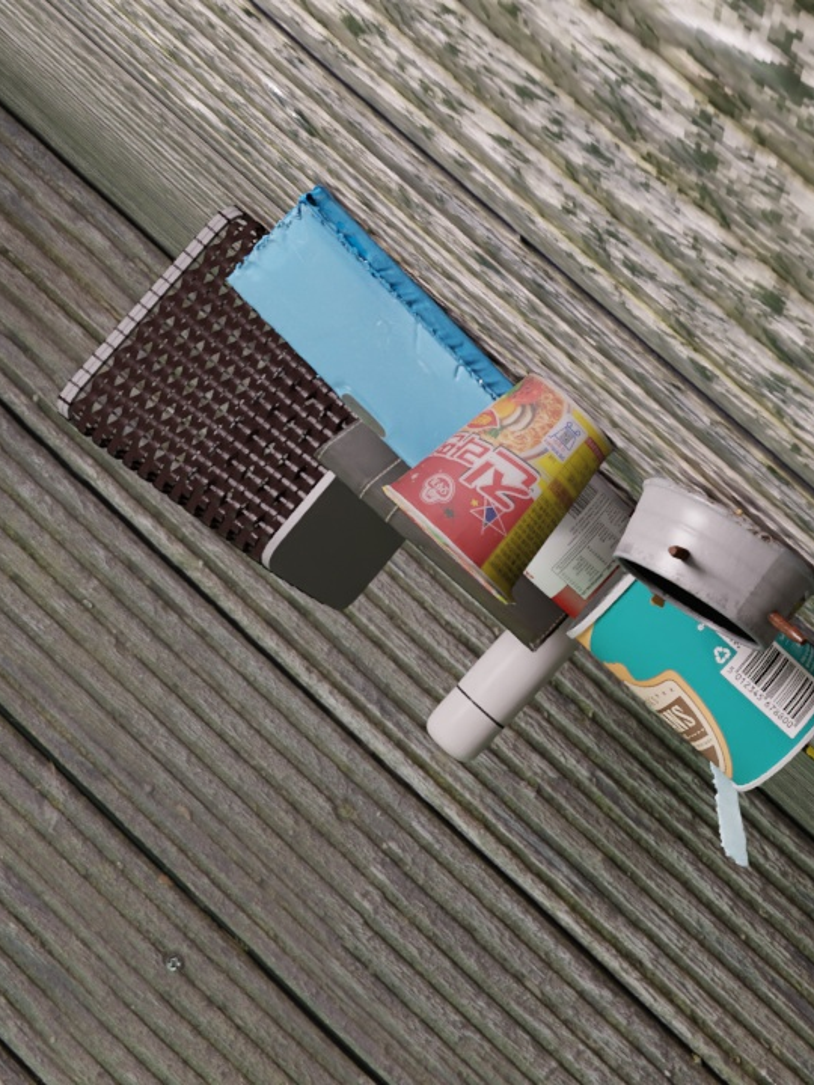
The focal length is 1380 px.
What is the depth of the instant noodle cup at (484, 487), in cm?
81.6
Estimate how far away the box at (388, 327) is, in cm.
86.8
